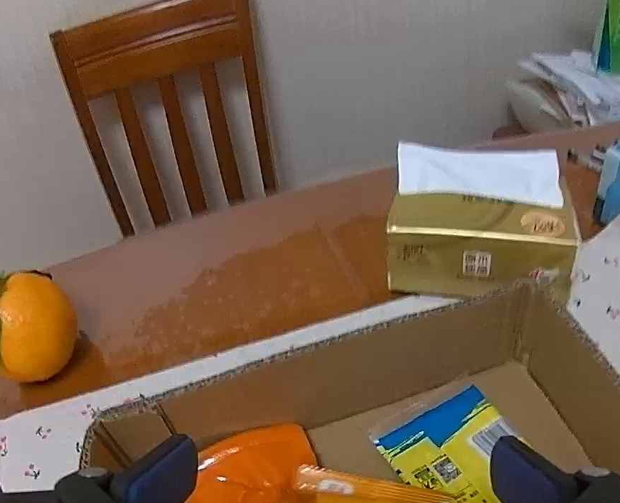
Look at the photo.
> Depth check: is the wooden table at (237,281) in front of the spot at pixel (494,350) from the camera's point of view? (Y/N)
N
